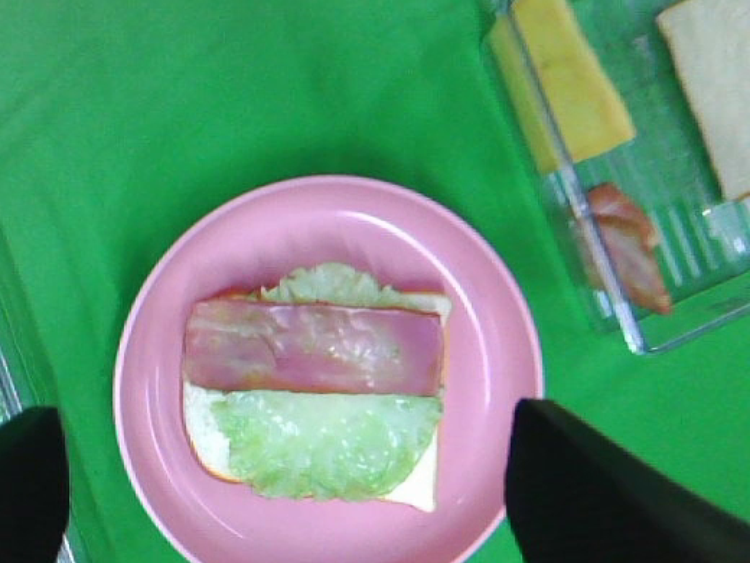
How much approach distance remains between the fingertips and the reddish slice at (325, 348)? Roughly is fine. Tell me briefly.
21 cm along the approach axis.
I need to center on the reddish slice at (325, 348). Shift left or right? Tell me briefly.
My answer: right.
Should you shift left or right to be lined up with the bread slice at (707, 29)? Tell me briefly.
Pretty sure it's right.
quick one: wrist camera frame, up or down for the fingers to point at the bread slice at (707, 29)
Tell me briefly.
Needs to go up.
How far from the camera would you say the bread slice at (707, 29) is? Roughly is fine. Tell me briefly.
About 37 cm.
